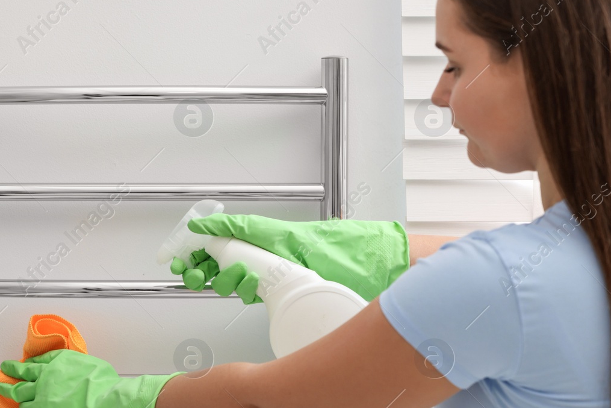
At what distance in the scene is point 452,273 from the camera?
50 centimetres

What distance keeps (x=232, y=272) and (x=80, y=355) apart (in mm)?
243

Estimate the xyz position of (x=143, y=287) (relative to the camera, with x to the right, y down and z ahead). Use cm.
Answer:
(-22, 11, 93)

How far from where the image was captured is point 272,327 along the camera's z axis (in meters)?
0.75

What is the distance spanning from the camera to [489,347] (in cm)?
50

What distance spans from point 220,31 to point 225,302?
391 millimetres

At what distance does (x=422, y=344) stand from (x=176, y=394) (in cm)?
26

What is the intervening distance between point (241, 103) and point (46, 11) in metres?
0.31

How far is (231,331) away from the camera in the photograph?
3.24ft

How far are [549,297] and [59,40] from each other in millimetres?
788

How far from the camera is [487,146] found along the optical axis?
23.7 inches

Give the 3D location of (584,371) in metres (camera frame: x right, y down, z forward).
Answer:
(0.21, 0.13, 0.50)

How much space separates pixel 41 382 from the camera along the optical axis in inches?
31.6

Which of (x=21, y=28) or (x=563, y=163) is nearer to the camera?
(x=563, y=163)

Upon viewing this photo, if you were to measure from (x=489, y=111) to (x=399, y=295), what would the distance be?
186mm

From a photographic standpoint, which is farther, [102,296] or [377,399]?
[102,296]

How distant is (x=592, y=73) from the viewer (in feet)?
1.76

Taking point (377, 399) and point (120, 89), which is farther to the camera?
point (120, 89)

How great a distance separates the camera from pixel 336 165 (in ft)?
3.09

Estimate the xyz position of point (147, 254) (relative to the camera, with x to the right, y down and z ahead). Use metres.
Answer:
(-0.23, 0.07, 0.99)

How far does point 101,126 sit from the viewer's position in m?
0.99
